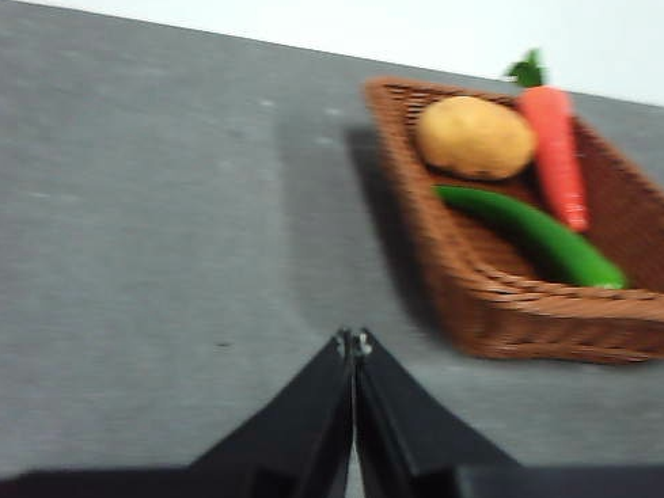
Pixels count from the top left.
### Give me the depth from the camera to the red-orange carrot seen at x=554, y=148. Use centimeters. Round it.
46 centimeters

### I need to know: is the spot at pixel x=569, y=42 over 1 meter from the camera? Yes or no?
no

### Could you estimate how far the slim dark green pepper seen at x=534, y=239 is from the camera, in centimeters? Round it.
38 centimeters

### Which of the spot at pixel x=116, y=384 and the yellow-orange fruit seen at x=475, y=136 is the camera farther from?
the yellow-orange fruit seen at x=475, y=136

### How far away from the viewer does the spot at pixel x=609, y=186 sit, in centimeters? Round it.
44 centimeters

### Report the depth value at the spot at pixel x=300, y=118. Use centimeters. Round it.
55 centimeters

